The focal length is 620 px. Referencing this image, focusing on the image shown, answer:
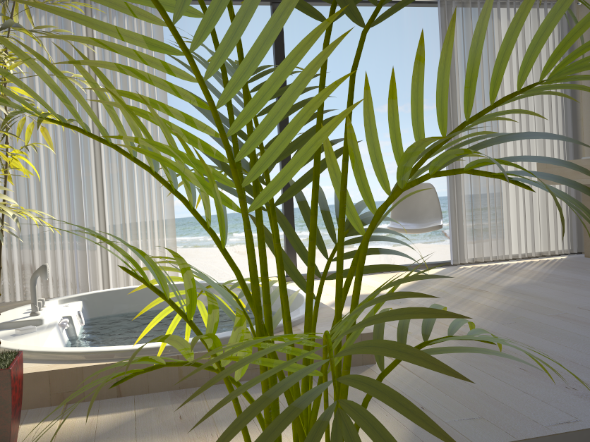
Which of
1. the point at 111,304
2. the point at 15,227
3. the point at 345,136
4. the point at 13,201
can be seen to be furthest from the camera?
the point at 15,227

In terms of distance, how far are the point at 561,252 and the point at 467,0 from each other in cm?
213

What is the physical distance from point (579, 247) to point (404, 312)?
509 centimetres

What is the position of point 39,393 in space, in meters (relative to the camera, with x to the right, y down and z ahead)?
(-0.88, 0.59, 2.14)

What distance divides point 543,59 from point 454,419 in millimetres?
3943

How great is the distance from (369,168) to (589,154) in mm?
10046

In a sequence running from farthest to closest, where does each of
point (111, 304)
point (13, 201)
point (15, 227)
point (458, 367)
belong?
point (15, 227) → point (111, 304) → point (458, 367) → point (13, 201)

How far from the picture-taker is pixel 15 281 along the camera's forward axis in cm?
401

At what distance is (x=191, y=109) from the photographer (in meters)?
14.5

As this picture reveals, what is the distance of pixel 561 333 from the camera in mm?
2779

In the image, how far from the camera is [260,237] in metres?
0.81

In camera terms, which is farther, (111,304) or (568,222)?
(568,222)

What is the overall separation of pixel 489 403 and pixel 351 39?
13.9m

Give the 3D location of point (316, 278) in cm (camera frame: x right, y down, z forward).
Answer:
(16, 42, 467)

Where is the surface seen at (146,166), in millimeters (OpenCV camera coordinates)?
(-190, -70, 793)

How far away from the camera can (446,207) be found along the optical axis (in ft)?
49.6

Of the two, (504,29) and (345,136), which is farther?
(504,29)

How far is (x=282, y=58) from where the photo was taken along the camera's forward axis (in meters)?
4.54

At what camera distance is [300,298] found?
3.17 m

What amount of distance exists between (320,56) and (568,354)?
86.4 inches

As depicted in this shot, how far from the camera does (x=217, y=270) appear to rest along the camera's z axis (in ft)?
48.7

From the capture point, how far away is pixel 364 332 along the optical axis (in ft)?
8.05

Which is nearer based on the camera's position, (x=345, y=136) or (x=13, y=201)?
(x=345, y=136)
